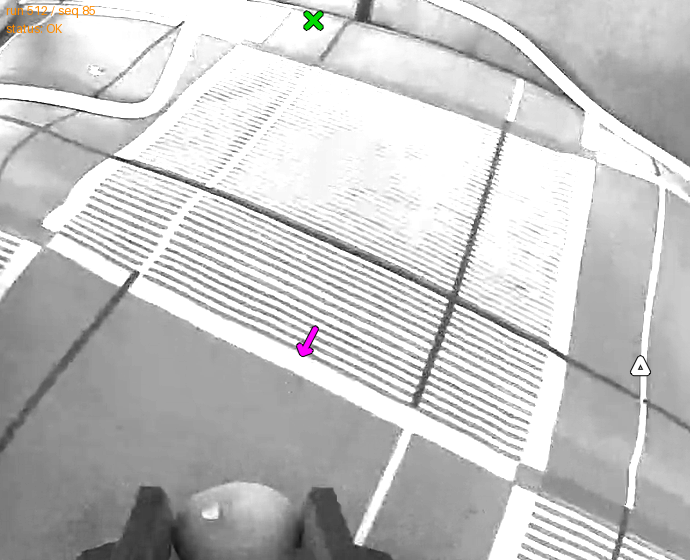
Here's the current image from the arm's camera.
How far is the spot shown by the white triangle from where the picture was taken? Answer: Relative to the camera, the spot shown by the white triangle sits at a depth of 181 mm.
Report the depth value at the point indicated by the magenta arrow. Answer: The camera sees the point indicated by the magenta arrow at a depth of 159 mm.
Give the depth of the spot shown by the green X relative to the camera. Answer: Relative to the camera, the spot shown by the green X sits at a depth of 282 mm.
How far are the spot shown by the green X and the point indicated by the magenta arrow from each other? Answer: Straight-line distance, the spot shown by the green X to the point indicated by the magenta arrow: 205 mm.
